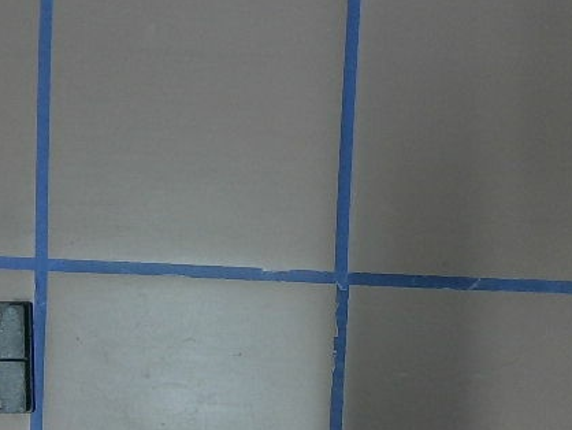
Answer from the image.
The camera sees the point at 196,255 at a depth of 19.7 in.
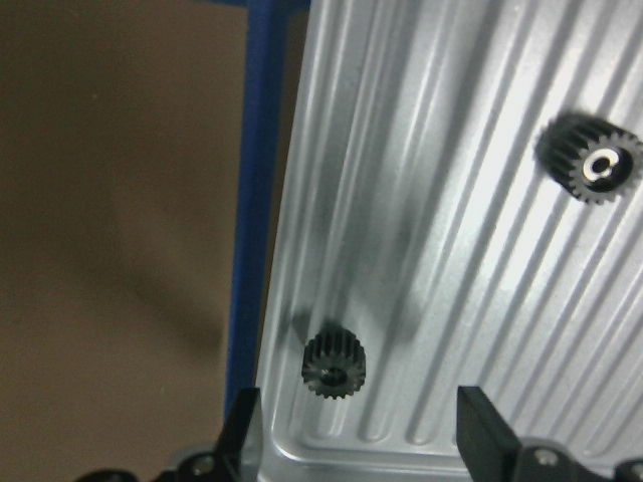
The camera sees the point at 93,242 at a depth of 5.7 in.
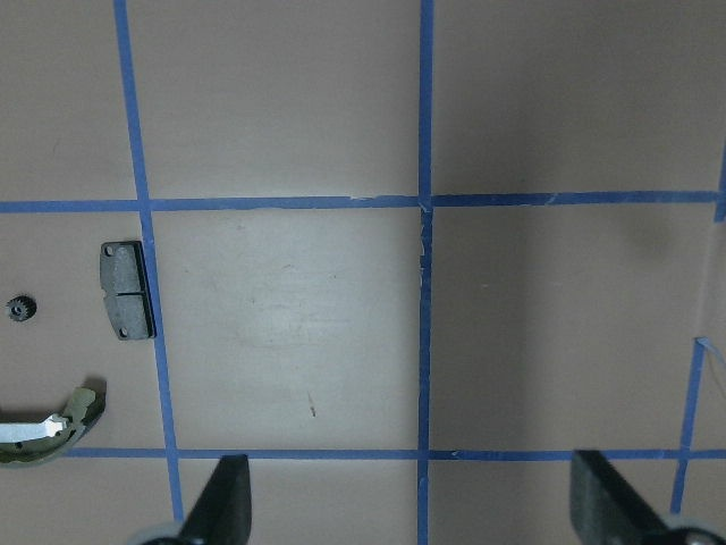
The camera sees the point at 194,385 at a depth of 19.3 in.
